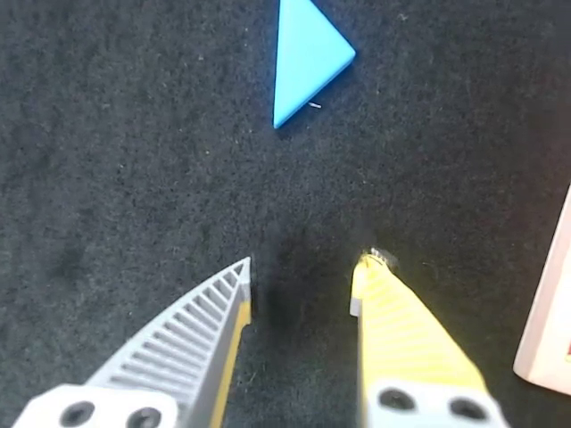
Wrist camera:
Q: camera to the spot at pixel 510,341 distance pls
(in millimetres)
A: 137
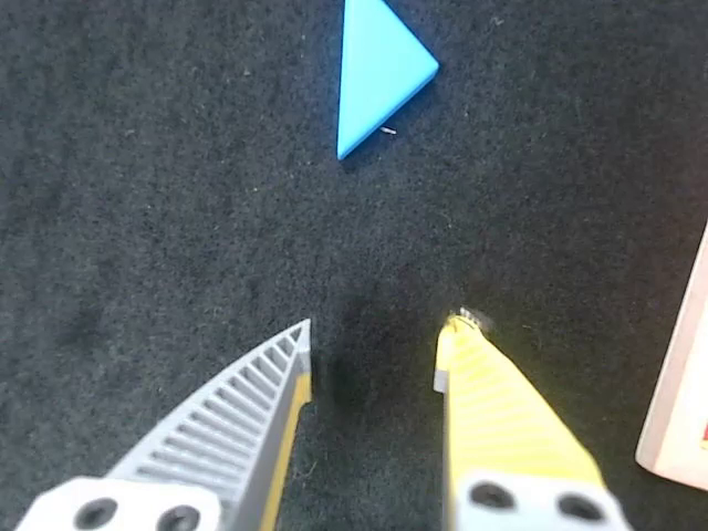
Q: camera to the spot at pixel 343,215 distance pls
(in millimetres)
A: 138
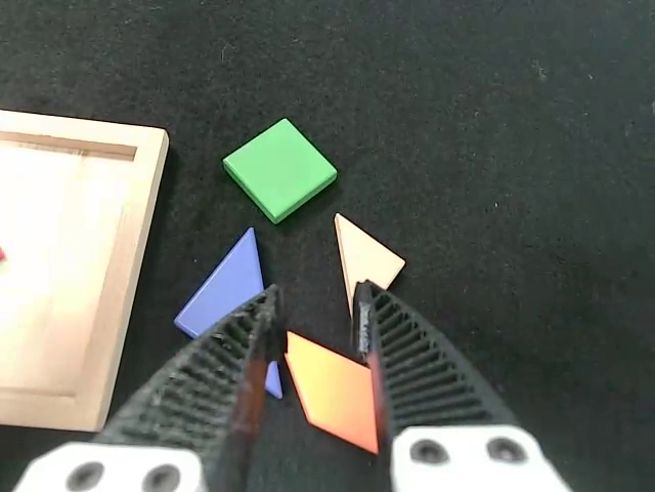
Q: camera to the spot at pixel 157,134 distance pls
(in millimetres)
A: 198
